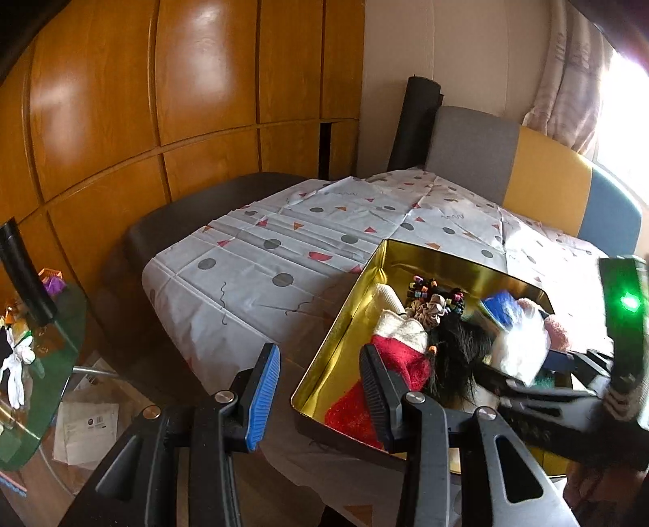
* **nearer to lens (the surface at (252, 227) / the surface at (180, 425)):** the surface at (180, 425)
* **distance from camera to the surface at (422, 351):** 20.0 cm
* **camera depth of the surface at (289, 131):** 90.2 cm
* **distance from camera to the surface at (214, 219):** 50.4 cm
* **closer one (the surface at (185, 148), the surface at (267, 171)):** the surface at (185, 148)
